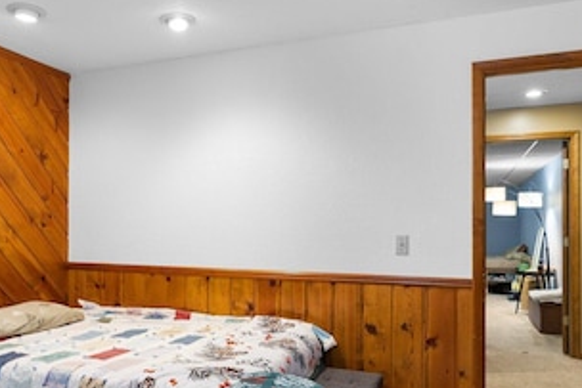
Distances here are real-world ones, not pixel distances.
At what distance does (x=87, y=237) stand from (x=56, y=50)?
1.38m

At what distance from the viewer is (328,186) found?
3447 millimetres

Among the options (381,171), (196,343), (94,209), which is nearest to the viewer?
(196,343)

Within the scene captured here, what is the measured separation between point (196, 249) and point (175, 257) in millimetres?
182

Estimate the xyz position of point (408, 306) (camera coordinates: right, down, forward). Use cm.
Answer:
(68, 68, 323)

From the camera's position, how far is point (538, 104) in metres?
5.36

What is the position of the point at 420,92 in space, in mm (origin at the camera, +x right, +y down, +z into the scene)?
(735, -578, 3310)

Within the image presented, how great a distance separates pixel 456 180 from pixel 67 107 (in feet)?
9.46

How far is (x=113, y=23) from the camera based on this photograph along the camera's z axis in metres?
3.17

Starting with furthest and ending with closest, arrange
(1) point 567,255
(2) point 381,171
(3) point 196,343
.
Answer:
1. (1) point 567,255
2. (2) point 381,171
3. (3) point 196,343

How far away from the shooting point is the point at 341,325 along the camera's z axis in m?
3.34

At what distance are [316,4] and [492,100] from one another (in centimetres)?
268

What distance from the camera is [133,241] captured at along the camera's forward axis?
389 cm

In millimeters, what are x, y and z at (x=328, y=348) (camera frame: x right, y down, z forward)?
(212, 935, 3192)

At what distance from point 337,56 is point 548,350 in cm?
377

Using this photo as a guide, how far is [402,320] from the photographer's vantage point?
3230mm

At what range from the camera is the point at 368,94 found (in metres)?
3.40

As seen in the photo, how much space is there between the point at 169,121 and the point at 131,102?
0.37 metres

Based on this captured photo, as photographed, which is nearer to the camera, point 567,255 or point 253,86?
point 253,86

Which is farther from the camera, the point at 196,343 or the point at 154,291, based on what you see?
the point at 154,291

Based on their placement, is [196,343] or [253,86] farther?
[253,86]

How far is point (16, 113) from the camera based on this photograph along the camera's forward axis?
3.59 metres

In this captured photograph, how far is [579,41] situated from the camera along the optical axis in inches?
121
